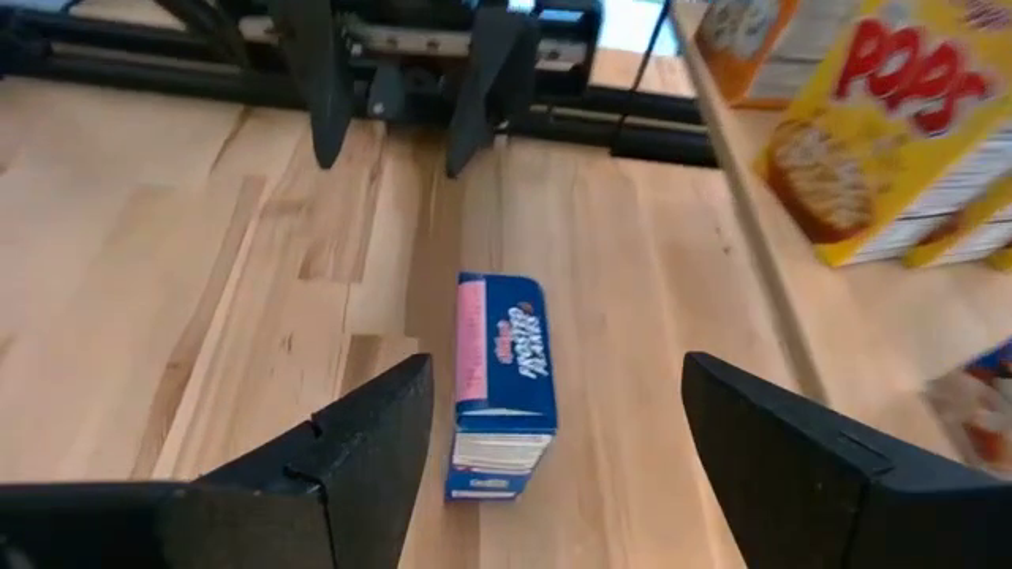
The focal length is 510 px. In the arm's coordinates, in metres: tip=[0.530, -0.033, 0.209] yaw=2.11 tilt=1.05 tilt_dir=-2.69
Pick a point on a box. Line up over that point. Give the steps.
Box: at (508, 424)
Spot straight below the gripper: (475, 567)
Error right in the picture ≈ 0.000 m
Error up in the picture ≈ 0.027 m
Picture right, in the arm's axes = (cos(yaw), sin(yaw)) = (cos(2.11), sin(2.11)) = (-0.513, 0.858)
Picture up, in the arm's axes = (-sin(yaw), cos(yaw)) = (-0.858, -0.513)
Move = error right × picture right + error up × picture up = 0.000 × (-0.513, 0.858) + 0.027 × (-0.858, -0.513) = (-0.023, -0.014) m
Goal = tip + move = (0.530, -0.033) + (-0.023, -0.014) = (0.507, -0.047) m
Distance to move = √((-0.023)² + (-0.014)²) = 0.027 m
Lined up before moving (within 0.02 m)? 0.027 ≥ 0.02, so no
